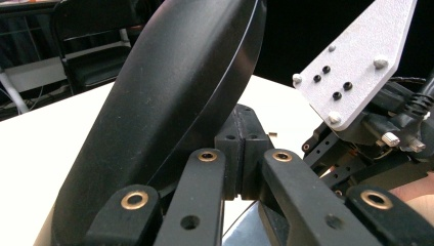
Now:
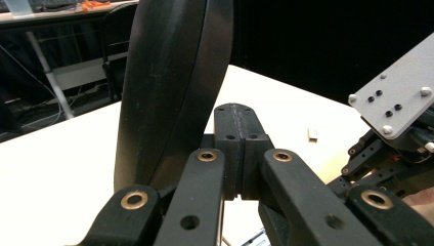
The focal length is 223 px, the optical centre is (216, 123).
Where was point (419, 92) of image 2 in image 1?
[372, 64]
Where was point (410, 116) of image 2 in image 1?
[362, 97]
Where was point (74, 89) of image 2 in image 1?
[33, 91]
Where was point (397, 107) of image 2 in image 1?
[347, 86]
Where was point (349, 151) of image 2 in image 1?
[303, 146]
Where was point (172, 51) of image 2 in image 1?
moved
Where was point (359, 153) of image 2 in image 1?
[314, 148]
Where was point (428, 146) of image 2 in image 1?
[385, 137]
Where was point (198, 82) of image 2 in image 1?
moved
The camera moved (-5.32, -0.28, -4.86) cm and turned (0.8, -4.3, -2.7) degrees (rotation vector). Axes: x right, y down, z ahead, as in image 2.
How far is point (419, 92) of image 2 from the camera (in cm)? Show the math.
Match in image 1: (372, 64)
Lens distortion: small
Without the rotation = (372, 64) rotated by (-0.8, 4.3, 2.7) degrees = (400, 72)
Disparity in y = 72 - 92 = -20 px
Pixels from centre = 72 - 123 = -51 px
Depth = (focal length * move down - pixels from centre * move ahead) / disparity = (223 * (-0.28) - (-51) * (-4.86)) / (-20) = (-62.44 - 247.86) / (-20) = -310.3 / (-20) = 15.5 cm
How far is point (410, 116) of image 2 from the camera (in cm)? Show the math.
Match in image 1: (362, 97)
Lens distortion: small
Without the rotation = (362, 97) rotated by (-0.8, 4.3, 2.7) degrees = (388, 106)
Disparity in x = 388 - 410 = -22 px
Pixels from centre = 388 - 216 = 172 px
Depth = (focal length * move right - pixels from centre * move ahead) / disparity = (223 * (-5.32) - 172 * (-4.86)) / (-22) = (-1186.36 - (-835.92)) / (-22) = -350.44 / (-22) = 15.9 cm
